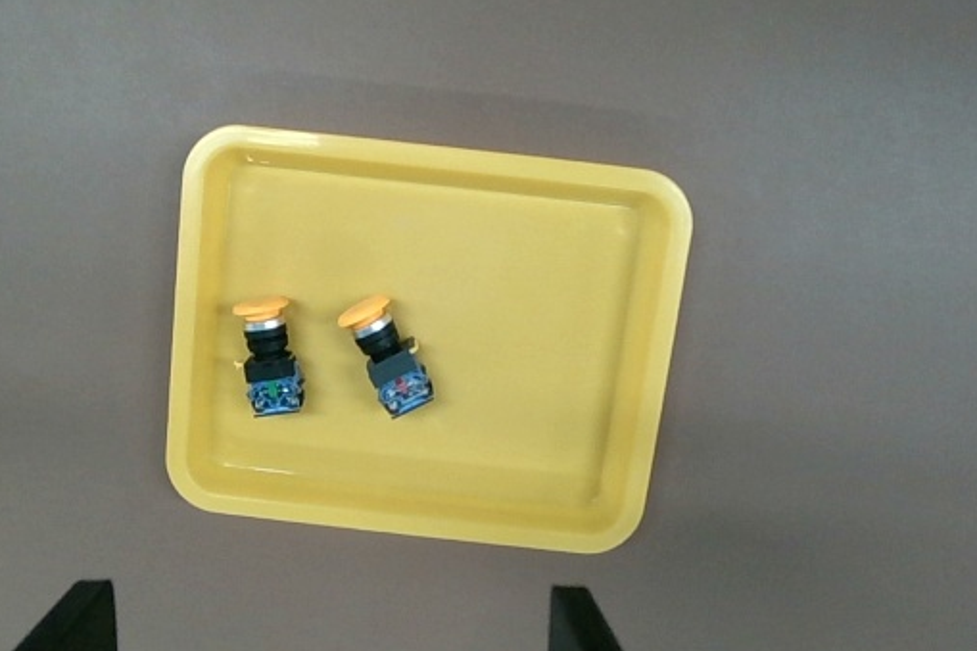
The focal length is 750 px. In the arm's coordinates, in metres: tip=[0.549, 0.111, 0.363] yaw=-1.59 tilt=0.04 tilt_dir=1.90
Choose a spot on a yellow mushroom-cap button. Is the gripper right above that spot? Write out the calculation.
Yellow mushroom-cap button: at (371, 310)
Spot straight below the gripper: (389, 356)
Offset right in the picture ≈ -0.011 m
Offset up in the picture ≈ 0.032 m
Picture right, in the arm's axes = (cos(yaw), sin(yaw)) = (cos(-1.59), sin(-1.59)) = (-0.019, -1.000)
Picture up, in the arm's axes = (-sin(yaw), cos(yaw)) = (1.000, -0.019)
Move = offset right × picture right + offset up × picture up = -0.011 × (-0.019, -1.000) + 0.032 × (1.000, -0.019) = (0.032, 0.010) m
Goal = tip + move = (0.549, 0.111) + (0.032, 0.010) = (0.581, 0.121) m
Distance to move = √(0.032² + 0.010²) = 0.034 m
Lined up (within 0.02 m)? 0.034 ≥ 0.02, so no
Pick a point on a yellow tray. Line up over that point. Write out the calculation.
Yellow tray: at (532, 271)
Spot straight below the gripper: (389, 356)
Offset right in the picture ≈ 0.099 m
Offset up in the picture ≈ 0.054 m
Picture right, in the arm's axes = (cos(yaw), sin(yaw)) = (cos(-1.59), sin(-1.59)) = (-0.019, -1.000)
Picture up, in the arm's axes = (-sin(yaw), cos(yaw)) = (1.000, -0.019)
Move = offset right × picture right + offset up × picture up = 0.099 × (-0.019, -1.000) + 0.054 × (1.000, -0.019) = (0.052, -0.100) m
Goal = tip + move = (0.549, 0.111) + (0.052, -0.100) = (0.601, 0.011) m
Distance to move = √(0.052² + (-0.100)²) = 0.113 m
Already lined up (within 0.02 m)? 0.113 ≥ 0.02, so no
